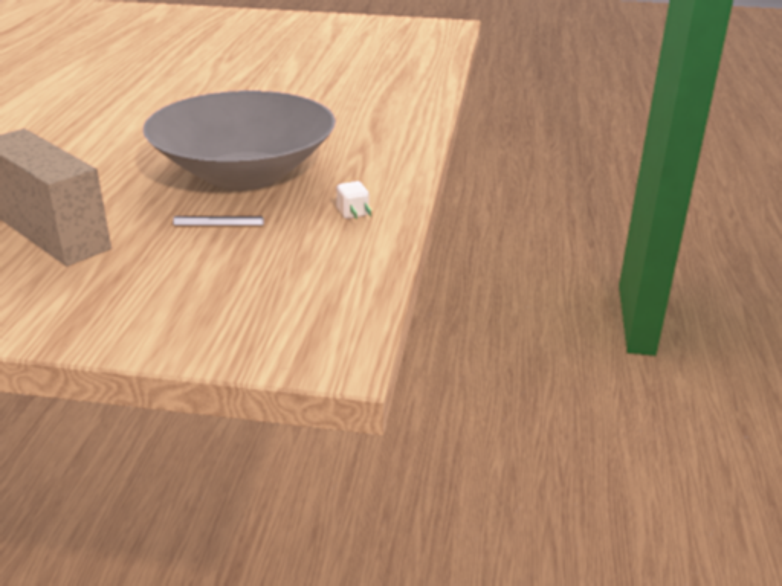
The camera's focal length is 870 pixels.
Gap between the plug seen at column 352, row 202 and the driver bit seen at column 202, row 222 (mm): 65
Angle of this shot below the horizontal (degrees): 32
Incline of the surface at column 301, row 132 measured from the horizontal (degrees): 44
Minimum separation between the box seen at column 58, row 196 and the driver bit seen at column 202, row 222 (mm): 55
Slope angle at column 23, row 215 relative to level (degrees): 90
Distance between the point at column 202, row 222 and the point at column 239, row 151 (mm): 146
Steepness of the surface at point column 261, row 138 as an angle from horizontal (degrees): 42
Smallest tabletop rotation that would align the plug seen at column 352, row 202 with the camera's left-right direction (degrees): 69
